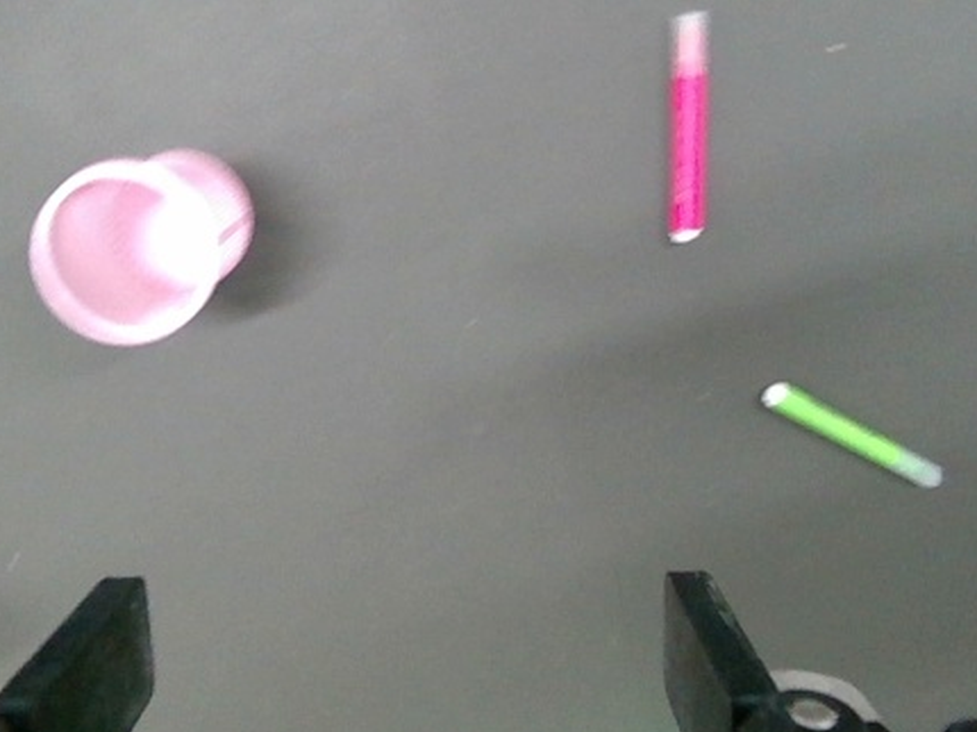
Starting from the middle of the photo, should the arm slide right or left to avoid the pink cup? right
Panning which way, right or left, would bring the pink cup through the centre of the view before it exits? left
